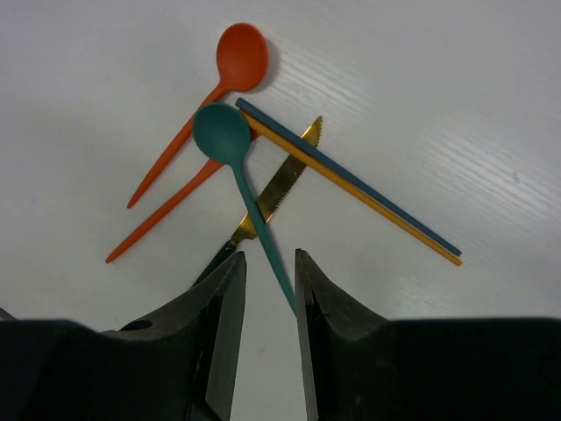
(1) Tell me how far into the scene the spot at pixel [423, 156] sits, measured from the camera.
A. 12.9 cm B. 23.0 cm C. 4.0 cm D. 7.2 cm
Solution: B
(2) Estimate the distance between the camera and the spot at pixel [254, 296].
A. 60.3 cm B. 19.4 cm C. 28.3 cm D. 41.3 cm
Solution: C
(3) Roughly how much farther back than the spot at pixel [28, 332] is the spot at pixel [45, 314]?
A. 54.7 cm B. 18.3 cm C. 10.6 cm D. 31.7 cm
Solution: D
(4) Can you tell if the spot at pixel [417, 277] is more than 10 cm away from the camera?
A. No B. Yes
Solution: B
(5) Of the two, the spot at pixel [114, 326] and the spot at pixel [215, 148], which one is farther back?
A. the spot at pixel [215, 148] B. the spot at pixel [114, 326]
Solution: B
